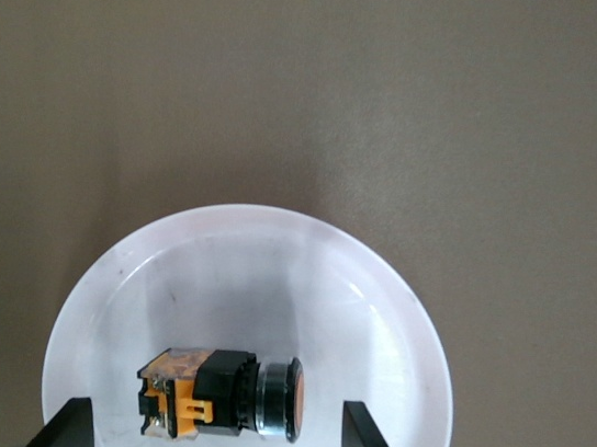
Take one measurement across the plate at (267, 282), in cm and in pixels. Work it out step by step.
Physical size ≈ 17.8 cm
Edge pixels: (45, 361), (445, 361)
Size in the image = 445 - 45 = 400 px
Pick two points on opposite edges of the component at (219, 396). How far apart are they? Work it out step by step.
Physical size ≈ 3.7 cm
Edge pixels: (219, 433), (221, 350)
Size in the image = sqrt((221 - 219)^2 + (433 - 350)^2) = 83 px
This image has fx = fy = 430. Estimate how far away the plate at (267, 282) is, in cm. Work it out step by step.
Distance = focal length * physical size / size in the image = 430 * 17.8 / 400 = 19.1 cm
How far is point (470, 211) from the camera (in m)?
0.19
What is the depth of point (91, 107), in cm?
20.0
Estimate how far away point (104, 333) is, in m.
0.21
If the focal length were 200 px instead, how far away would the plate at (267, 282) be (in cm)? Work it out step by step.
Distance = focal length * physical size / size in the image = 200 * 17.8 / 400 = 8.9 cm
